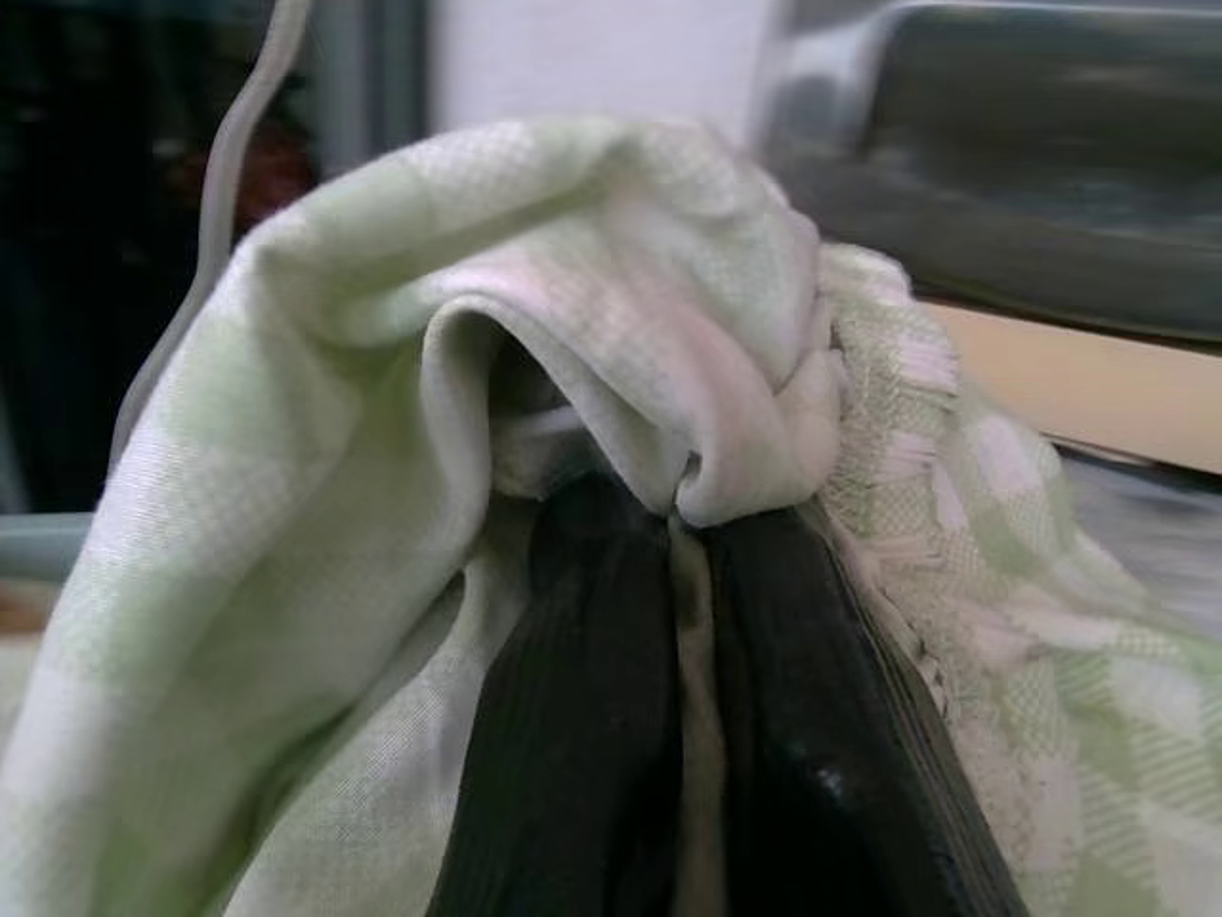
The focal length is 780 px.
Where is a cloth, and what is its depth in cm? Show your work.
Pixel: (566, 658)
Edges: (482, 688), (680, 736)
Size in pixels = √((680 - 482)² + (736 - 688)²) = 204 px
True size ≈ 1.7 cm
Distance from the camera = focal length · true size / size in pixels = 780 · 1.7 / 204 = 6.5 cm
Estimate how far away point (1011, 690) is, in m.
0.093
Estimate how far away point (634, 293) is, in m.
0.067
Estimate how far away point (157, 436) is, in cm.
6.3
